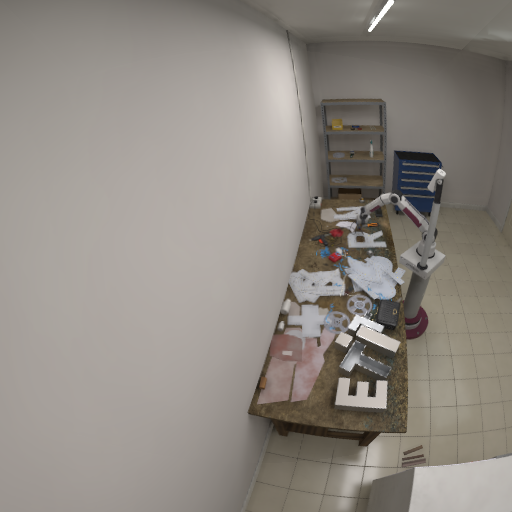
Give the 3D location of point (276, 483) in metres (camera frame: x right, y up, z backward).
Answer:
(0.153, -1.695, -1.447)

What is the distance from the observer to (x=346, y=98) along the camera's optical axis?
10.745 ft

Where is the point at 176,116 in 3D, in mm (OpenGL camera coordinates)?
(-219, 385, -636)

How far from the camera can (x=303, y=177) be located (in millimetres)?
2514

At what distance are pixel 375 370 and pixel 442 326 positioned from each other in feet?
4.881

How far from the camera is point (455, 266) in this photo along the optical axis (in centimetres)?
272.1

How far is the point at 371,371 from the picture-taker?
1.261 m

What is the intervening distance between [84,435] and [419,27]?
3.224 meters

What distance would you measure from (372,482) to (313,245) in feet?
6.764

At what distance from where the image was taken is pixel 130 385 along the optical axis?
51.9 cm

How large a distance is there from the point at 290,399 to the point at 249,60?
1.807 metres

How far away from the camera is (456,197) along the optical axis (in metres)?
3.579

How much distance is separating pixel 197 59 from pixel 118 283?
729 mm

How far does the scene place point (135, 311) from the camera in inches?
21.64

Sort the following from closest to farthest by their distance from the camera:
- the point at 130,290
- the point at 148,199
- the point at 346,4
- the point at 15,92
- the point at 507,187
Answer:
the point at 15,92 < the point at 130,290 < the point at 148,199 < the point at 346,4 < the point at 507,187

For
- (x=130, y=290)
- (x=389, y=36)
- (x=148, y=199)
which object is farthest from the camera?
(x=389, y=36)

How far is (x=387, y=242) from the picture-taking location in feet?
7.130

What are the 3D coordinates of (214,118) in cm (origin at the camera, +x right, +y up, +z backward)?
(-14.5, 48.1, -83.0)

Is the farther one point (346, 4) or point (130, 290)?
point (346, 4)

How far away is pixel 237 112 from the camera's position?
1000 mm

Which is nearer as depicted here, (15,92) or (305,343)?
(15,92)

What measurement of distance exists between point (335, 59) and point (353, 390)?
156.83 inches

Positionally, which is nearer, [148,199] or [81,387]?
[81,387]
